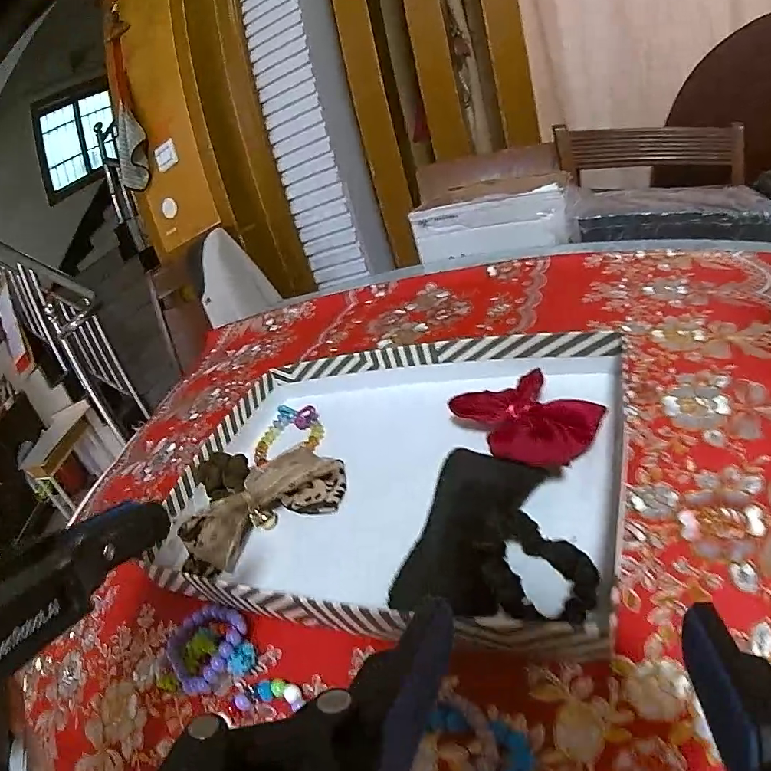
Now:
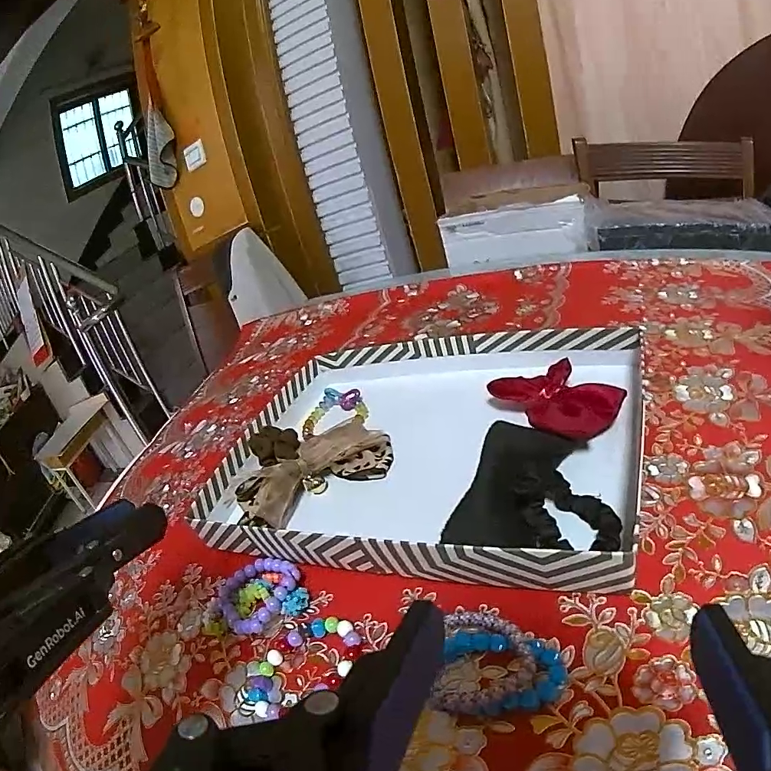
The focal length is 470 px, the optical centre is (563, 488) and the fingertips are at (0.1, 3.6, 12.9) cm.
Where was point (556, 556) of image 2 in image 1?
[518, 628]
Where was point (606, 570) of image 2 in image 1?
[579, 642]
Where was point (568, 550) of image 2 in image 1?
[533, 619]
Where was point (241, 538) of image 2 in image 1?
[186, 584]
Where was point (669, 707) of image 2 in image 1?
out of view
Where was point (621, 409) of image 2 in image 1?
[601, 429]
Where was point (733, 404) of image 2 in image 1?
[730, 419]
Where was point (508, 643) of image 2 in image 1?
[467, 724]
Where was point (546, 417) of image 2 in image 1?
[512, 444]
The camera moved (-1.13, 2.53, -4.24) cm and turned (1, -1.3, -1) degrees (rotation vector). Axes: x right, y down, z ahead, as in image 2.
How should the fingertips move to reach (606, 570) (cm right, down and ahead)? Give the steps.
Match in image 1: (579, 642)
Lens distortion: small
With the camera's turn undone = (579, 642) rotated by (-1, 1.3, 1) degrees = (587, 652)
Parallax in y = 652 - 570 = 82 px
Pixels from centre = 652 - 488 = 164 px
Depth = (focal length × move down - pixels from centre × move ahead) / parallax = (470 × 2.53 - 164 × (-4.24)) / 82 = (1189.1 - (-695.36)) / 82 = 1884.46 / 82 = 23.0 cm
Right of the camera = (x - centre x) × depth / focal length = (606 - 563) × 23.0 / 470 = 2.1 cm
Down from the camera = (y - centre y) × depth / focal length = (570 - 488) × 23.0 / 470 = 4.0 cm
From the fingertips = (right, down, depth) - fingertips = (2.1, 4.0, 23.0) - (0.1, 3.6, 12.9) = (2.0, 0.4, 10.1) cm
Between the fingers? no
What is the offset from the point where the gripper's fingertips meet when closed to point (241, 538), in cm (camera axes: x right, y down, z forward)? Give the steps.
Match in image 1: (186, 584)
Lens distortion: too large to triangulate
Depth by eye ≈ 26.4 cm
Right of the camera ≈ -21.9 cm
Down from the camera ≈ 3.4 cm
From the fingertips = (right, down, depth) - fingertips = (-21.9, 3.4, 26.4) - (0.1, 3.6, 12.9) = (-22.0, -0.2, 13.5) cm
Between the fingers? no
